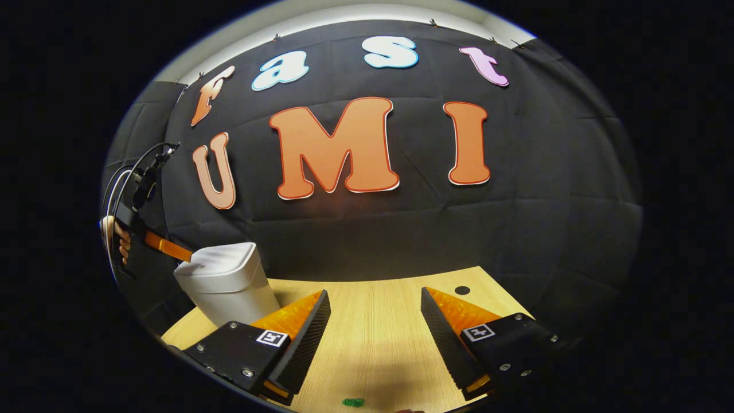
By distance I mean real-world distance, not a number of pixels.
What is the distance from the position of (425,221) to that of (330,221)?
1.069 ft

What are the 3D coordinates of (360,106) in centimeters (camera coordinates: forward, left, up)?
(49.6, 2.7, 37.0)

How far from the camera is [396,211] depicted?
2.029 feet

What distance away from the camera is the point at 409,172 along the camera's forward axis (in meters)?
0.582

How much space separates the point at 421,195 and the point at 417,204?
0.038 metres

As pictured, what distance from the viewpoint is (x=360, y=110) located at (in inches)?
19.72

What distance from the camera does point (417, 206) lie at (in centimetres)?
61.7

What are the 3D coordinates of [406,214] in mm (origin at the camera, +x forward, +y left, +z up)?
(623, -127, -11)

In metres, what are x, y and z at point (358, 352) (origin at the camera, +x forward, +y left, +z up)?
(0.325, 0.027, -0.387)

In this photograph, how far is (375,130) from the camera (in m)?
0.524

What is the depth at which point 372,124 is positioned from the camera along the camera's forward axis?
51.9 cm

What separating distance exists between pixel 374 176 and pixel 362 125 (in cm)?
18.7

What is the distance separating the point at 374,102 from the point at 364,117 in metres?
0.070

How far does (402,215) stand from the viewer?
62.3 cm

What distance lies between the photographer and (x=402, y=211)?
0.619 meters

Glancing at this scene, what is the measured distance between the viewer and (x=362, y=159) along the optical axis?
55.0 centimetres

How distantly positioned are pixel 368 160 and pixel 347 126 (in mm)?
139
